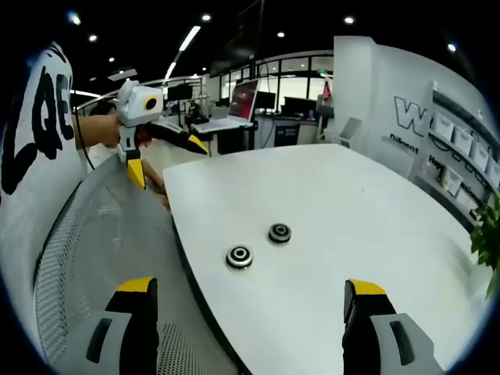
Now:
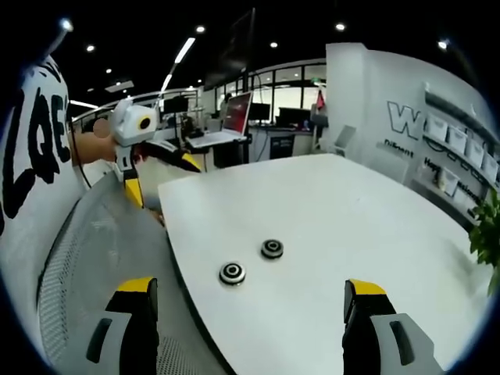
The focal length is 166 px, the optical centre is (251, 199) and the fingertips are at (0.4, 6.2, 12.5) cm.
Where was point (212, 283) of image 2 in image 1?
[219, 267]
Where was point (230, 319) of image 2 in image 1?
[237, 304]
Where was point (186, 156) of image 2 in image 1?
[192, 138]
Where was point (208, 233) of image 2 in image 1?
[215, 216]
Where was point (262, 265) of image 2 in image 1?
[270, 249]
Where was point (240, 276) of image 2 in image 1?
[248, 260]
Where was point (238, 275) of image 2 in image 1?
[246, 259]
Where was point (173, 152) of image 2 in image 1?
[180, 133]
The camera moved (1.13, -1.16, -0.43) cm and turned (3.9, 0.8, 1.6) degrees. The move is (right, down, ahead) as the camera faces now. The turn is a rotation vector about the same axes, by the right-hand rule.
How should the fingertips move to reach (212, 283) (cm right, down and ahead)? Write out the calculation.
Match in image 1: (219, 267)
Lens distortion: too large to triangulate
Depth by eye ≈ 24.5 cm
Right of the camera ≈ -6.4 cm
Down from the camera ≈ 14.1 cm
Offset = (right, down, depth) − fingertips = (-6.4, 14.1, 24.5) − (0.4, 6.2, 12.5) = (-6.8, 7.9, 12.0) cm
Would closing now pinch that exact spot? no
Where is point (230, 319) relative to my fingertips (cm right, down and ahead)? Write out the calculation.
Match in image 1: (237, 304)
Lens distortion: too large to triangulate
Depth by eye ≈ 19.4 cm
Right of the camera ≈ -3.0 cm
Down from the camera ≈ 17.5 cm
Offset = (right, down, depth) − fingertips = (-3.0, 17.5, 19.4) − (0.4, 6.2, 12.5) = (-3.4, 11.3, 6.9) cm
Would closing now pinch that exact spot? no
